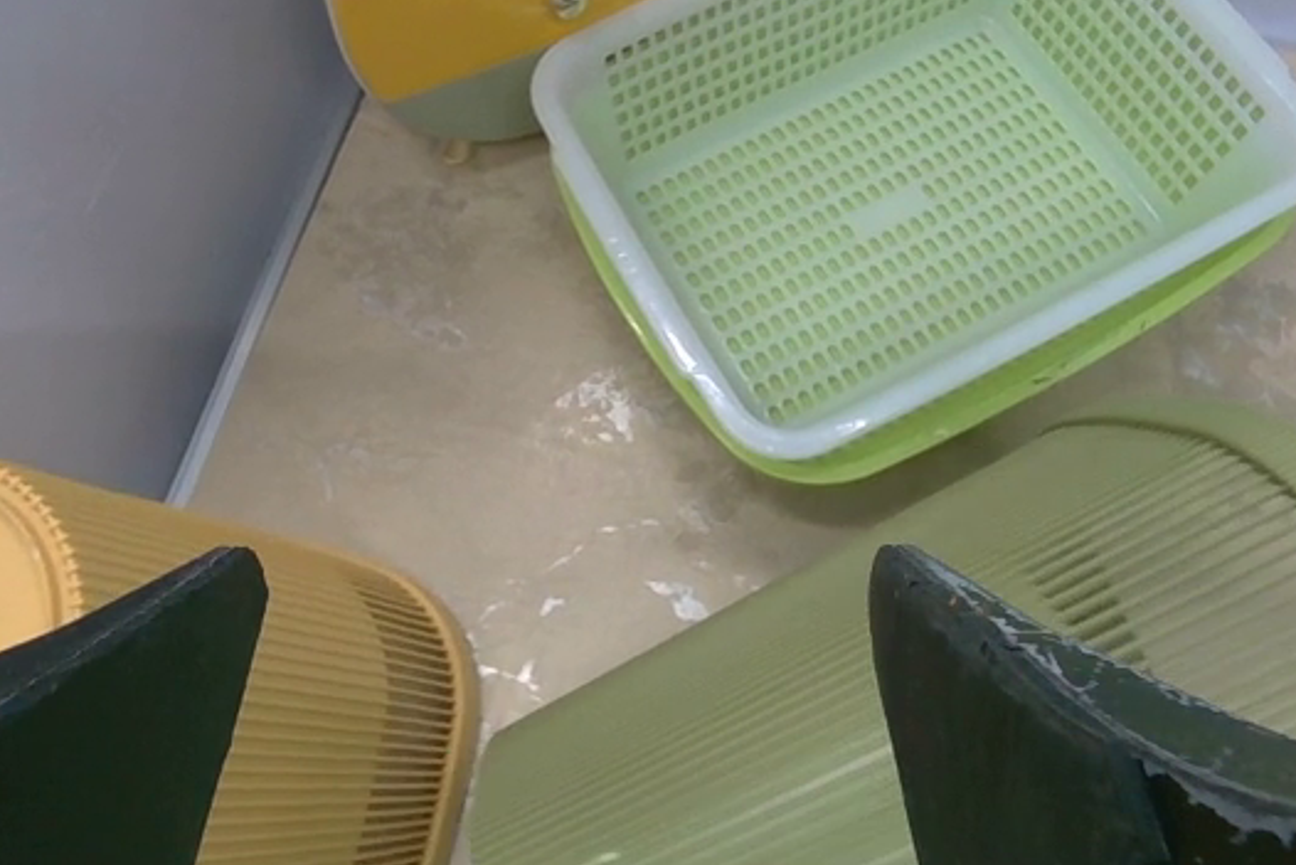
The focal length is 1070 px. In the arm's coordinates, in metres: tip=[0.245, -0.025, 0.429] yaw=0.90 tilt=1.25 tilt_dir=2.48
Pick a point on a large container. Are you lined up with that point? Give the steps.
Large container: pixel (723, 799)
Going straight down, the gripper lands at: (631, 729)
Gap right in the image ≈ 0.029 m
Gap up in the image ≈ -0.023 m
Image right, in the arm's axes = (cos(yaw), sin(yaw)) = (cos(0.90), sin(0.90)) = (0.622, 0.783)
Image up, in the arm's axes = (-sin(yaw), cos(yaw)) = (-0.783, 0.622)
Move = gap right × image right + gap up × image up = 0.029 × (0.622, 0.783) + (-0.023) × (-0.783, 0.622) = (0.036, 0.008) m
Goal = tip + move = (0.245, -0.025) + (0.036, 0.008) = (0.281, -0.017) m
Distance to move = √(0.036² + 0.008²) = 0.037 m
Lined up (within 0.02 m)? 0.037 ≥ 0.02, so no
